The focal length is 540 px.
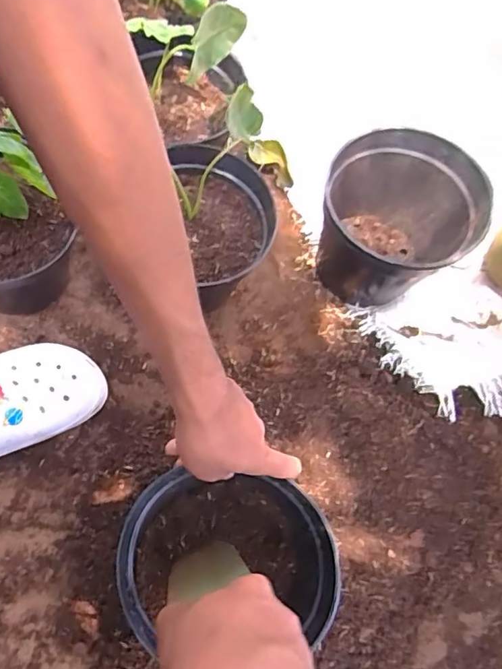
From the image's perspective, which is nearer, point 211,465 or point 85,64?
point 85,64

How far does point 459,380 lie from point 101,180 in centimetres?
55.6

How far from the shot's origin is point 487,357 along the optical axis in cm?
71.9

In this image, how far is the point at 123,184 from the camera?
10.08 inches

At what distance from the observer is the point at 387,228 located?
759 mm

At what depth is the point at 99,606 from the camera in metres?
0.493

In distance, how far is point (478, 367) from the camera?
70.4 cm

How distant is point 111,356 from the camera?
2.090 ft

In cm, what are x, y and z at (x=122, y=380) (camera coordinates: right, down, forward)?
(-15.7, 5.8, 62.9)

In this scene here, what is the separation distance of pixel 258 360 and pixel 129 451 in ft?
0.658

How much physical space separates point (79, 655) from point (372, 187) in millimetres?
650

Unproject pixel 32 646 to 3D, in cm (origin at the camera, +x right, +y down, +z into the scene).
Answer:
(-22.4, 32.0, 48.7)

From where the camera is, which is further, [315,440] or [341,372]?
[341,372]

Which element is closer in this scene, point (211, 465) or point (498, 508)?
point (211, 465)

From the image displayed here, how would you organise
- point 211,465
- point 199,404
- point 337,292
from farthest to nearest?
point 337,292 → point 211,465 → point 199,404

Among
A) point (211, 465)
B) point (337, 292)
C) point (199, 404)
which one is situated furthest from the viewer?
point (337, 292)

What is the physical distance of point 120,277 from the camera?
28.6 centimetres

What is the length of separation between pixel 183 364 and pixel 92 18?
0.565 feet

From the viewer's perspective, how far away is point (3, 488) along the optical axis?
55.1 cm

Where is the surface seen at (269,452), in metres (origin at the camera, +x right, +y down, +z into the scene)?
(0.013, 0.094, 0.418)

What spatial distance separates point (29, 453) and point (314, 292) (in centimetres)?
41.1

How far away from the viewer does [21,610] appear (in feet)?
1.642

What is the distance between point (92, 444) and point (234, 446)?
0.286 m
